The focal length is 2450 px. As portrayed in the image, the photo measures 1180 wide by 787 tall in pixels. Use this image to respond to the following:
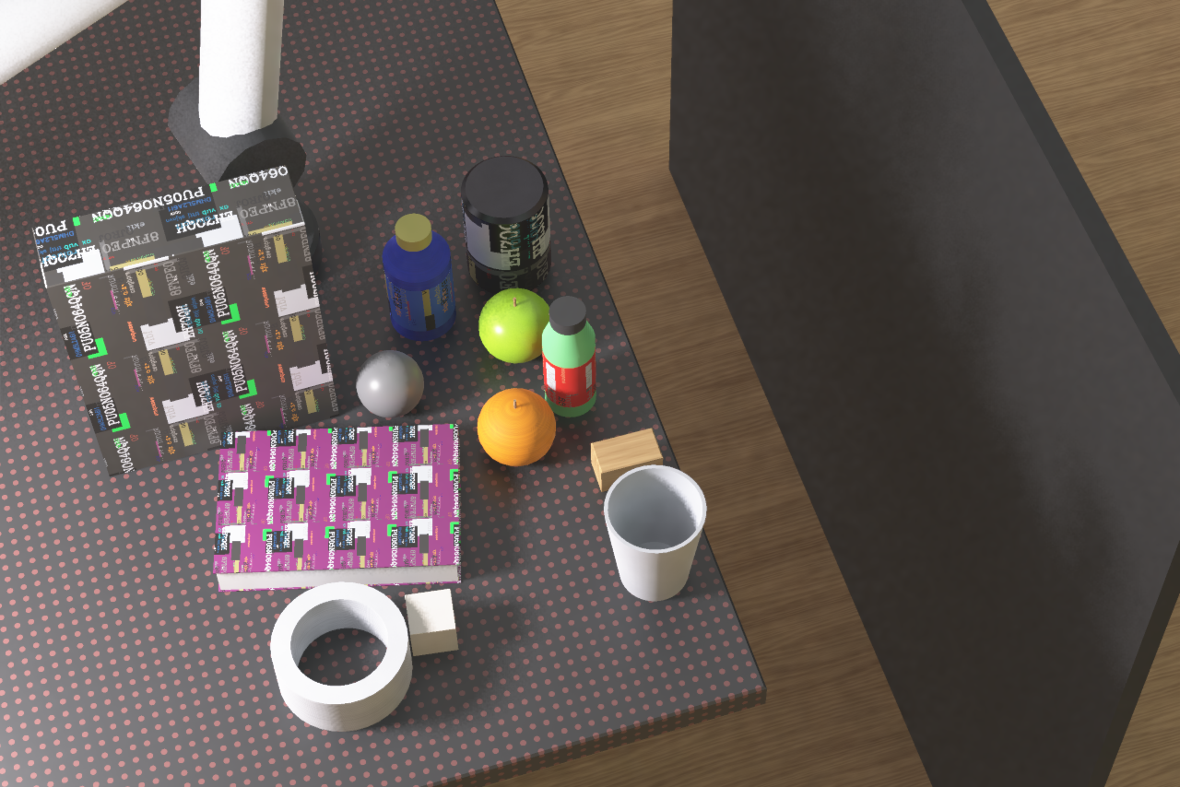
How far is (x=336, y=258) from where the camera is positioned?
2161mm

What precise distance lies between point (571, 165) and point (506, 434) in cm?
142.5

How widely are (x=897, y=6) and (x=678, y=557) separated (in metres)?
0.63

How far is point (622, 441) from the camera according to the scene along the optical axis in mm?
2014

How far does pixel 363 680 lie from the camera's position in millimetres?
1878

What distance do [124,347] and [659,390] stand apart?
4.409 ft

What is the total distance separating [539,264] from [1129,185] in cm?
146.6

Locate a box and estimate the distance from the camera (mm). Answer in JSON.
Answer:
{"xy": [190, 318], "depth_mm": 1898}

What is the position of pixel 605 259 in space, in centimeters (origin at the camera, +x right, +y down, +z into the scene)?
(2.0, -18.0, 328.5)

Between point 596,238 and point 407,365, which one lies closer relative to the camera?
point 407,365

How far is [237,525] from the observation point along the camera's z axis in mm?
1975

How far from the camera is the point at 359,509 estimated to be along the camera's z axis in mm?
1982

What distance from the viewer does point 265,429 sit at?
2052 millimetres

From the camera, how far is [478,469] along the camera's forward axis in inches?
80.25

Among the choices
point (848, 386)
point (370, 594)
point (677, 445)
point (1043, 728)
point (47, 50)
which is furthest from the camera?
point (677, 445)

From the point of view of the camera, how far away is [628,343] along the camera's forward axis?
2107mm

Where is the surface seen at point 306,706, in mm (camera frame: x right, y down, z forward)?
(-218, 241, 1883)

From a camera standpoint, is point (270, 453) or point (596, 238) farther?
point (596, 238)
